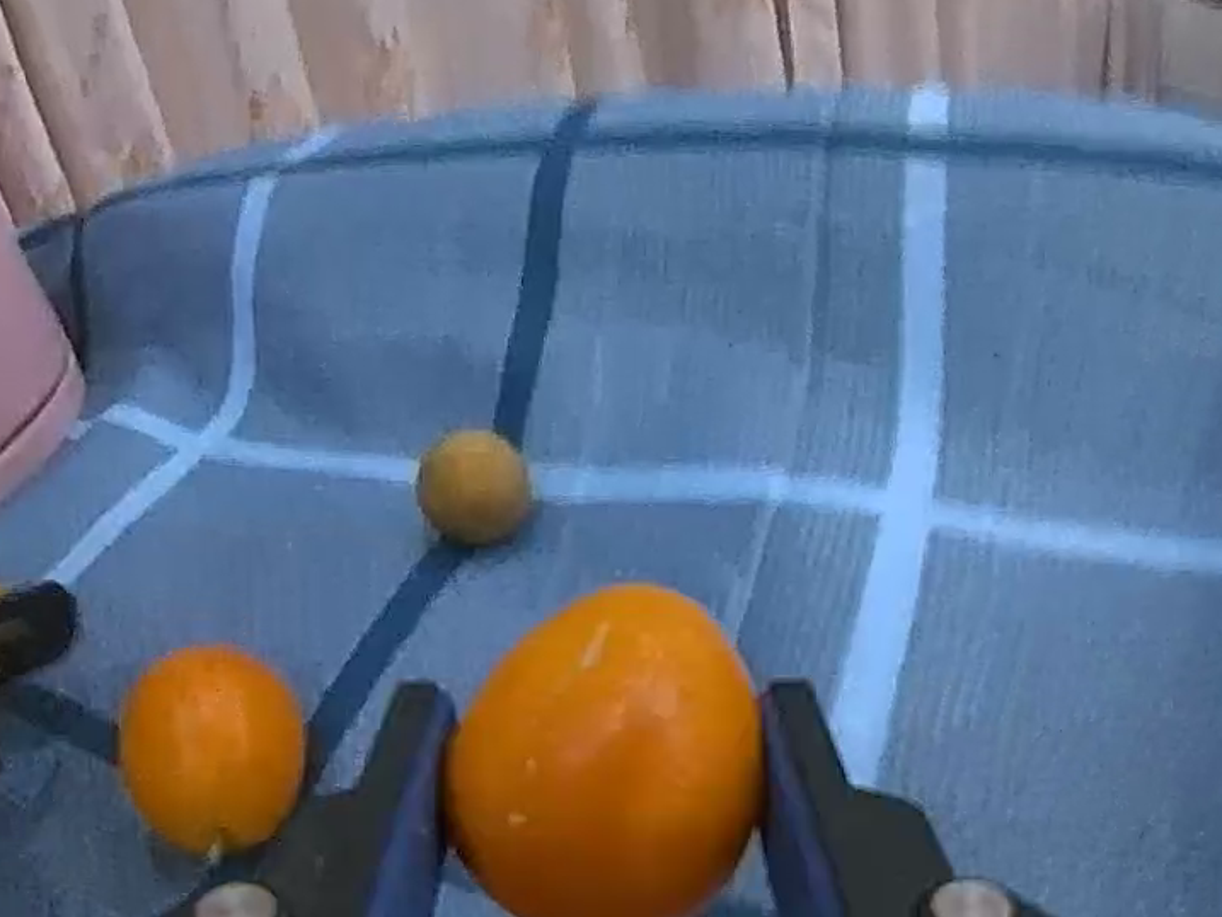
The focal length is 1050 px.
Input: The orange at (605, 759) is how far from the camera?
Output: Seen from the camera, the orange at (605, 759) lies at a depth of 10.1 cm.
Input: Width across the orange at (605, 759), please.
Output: The estimated width of the orange at (605, 759) is 3.8 cm.
